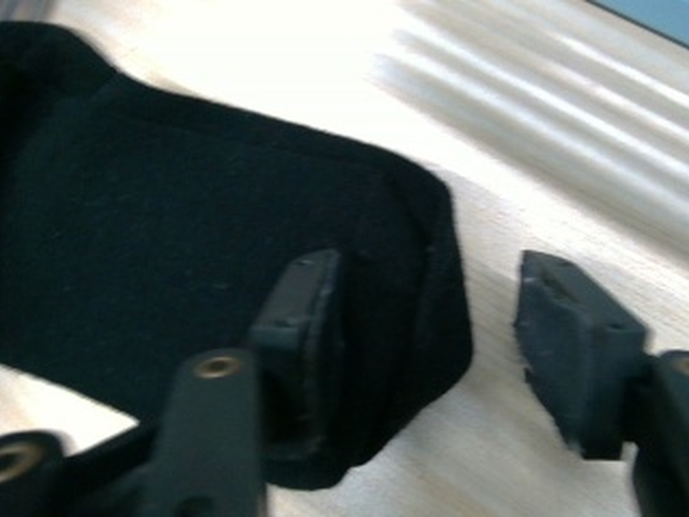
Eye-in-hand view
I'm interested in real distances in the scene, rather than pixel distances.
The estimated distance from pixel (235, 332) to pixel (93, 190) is six centimetres.
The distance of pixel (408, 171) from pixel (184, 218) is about six centimetres.
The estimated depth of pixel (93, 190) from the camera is thirteen centimetres.
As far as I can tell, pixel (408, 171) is eleven centimetres from the camera.
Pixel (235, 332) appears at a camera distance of twelve centimetres.
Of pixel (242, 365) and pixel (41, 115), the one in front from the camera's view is pixel (242, 365).
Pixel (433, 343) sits ten centimetres from the camera.
